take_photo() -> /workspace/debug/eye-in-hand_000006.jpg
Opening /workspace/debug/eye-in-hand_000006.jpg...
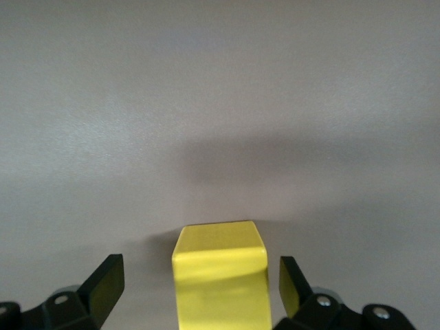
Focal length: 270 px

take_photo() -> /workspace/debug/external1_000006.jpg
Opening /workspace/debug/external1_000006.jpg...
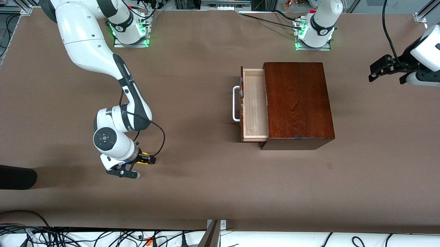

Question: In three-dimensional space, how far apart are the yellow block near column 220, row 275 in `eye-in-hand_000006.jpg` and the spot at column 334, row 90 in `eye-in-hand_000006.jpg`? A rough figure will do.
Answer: 14 cm.

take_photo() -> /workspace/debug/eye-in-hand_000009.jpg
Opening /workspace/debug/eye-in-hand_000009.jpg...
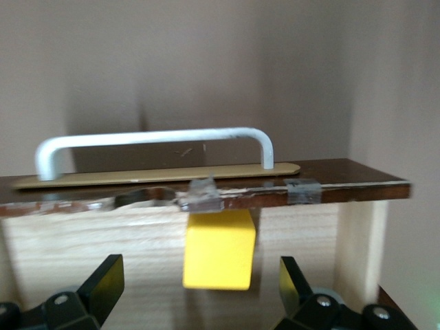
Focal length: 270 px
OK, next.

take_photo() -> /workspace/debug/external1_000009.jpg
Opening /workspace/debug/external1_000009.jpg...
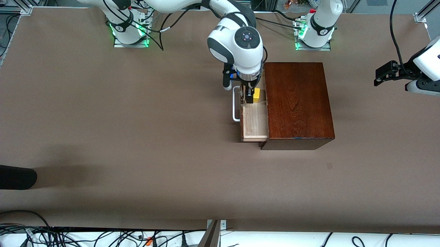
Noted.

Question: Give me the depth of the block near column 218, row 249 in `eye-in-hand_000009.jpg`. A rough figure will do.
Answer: 18 cm.

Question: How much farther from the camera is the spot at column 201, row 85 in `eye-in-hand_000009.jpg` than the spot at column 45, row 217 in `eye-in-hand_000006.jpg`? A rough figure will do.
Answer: 14 cm.

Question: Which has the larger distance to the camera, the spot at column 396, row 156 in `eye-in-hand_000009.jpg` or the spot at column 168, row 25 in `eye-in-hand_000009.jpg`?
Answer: The spot at column 396, row 156 in `eye-in-hand_000009.jpg`.

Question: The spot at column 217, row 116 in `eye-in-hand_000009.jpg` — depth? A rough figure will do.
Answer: 33 cm.

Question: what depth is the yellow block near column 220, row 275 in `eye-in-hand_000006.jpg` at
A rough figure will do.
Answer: 13 cm.

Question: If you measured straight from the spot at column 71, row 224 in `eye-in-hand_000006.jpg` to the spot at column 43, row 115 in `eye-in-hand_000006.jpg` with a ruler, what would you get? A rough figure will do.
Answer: 8 cm.

